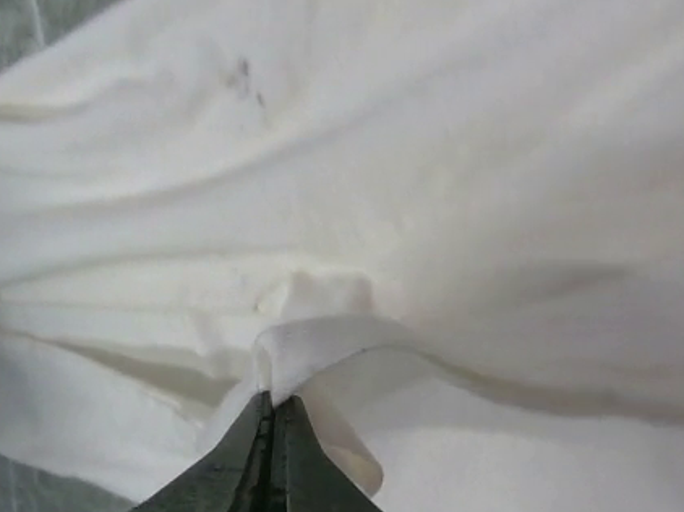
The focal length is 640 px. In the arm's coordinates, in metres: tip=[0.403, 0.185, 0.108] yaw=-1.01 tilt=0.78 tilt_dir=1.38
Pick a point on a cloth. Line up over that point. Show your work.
Cloth: at (493, 170)
Going straight down, the gripper lands at: (443, 304)
Gap right in the picture ≈ 0.013 m
Gap up in the picture ≈ 0.046 m
Picture right, in the arm's axes = (cos(yaw), sin(yaw)) = (cos(-1.01), sin(-1.01)) = (0.532, -0.847)
Picture up, in the arm's axes = (-sin(yaw), cos(yaw)) = (0.847, 0.532)
Move = gap right × picture right + gap up × picture up = 0.013 × (0.532, -0.847) + 0.046 × (0.847, 0.532) = (0.046, 0.013) m
Goal = tip + move = (0.403, 0.185) + (0.046, 0.013) = (0.449, 0.198) m
Length of the move = √(0.046² + 0.013²) = 0.048 m
Already lined up (within 0.02 m)? 0.048 ≥ 0.02, so no
